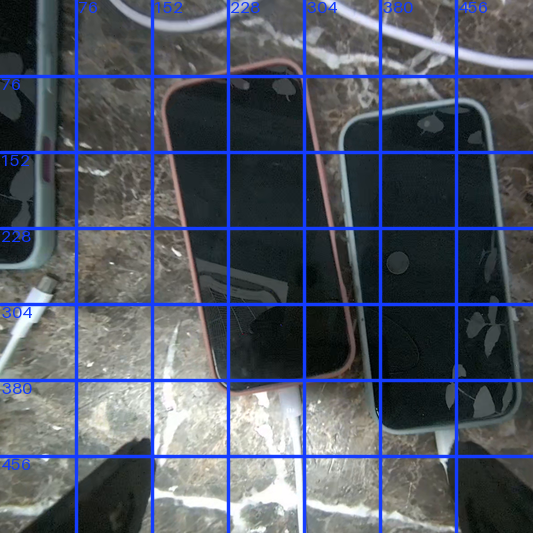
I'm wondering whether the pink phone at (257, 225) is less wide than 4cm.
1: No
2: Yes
1

